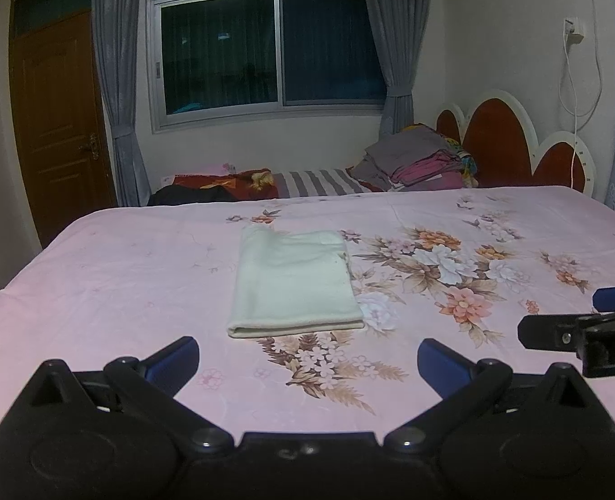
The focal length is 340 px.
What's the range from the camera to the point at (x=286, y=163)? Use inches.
The camera is separated from the point at (x=286, y=163) by 90.7 inches.

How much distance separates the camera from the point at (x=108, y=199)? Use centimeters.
Seen from the camera, the point at (x=108, y=199) lies at a depth of 209.3 centimeters.

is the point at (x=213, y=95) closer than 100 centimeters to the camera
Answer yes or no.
no

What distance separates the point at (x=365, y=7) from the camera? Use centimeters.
The point at (x=365, y=7) is at a depth of 192.6 centimeters.

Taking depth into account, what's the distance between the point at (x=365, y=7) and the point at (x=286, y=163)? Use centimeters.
The point at (x=365, y=7) and the point at (x=286, y=163) sit about 131.1 centimeters from each other.

